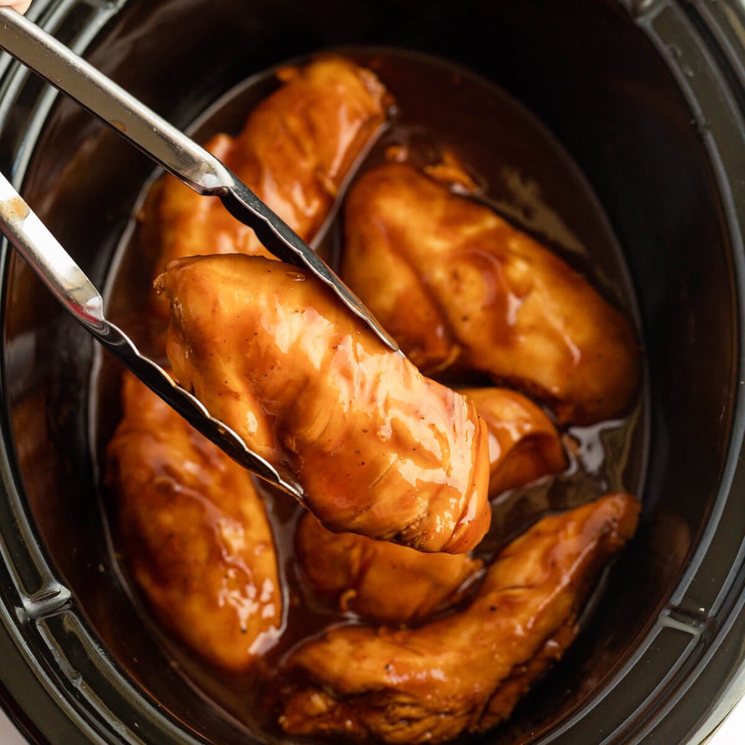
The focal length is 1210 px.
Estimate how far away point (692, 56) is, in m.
0.459
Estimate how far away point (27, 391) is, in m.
0.477
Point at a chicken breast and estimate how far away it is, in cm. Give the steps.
Pixel: (328, 401)
Edge pixels: (169, 267), (484, 531)
Span in the image = √((484 − 169)² + (531 − 267)²) = 411 px
Actual span ≈ 13.5 cm
Distance = focal length × actual span ÷ span in the image = 1210 × 13.5 ÷ 411 = 39.7 cm
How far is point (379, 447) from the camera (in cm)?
39.8
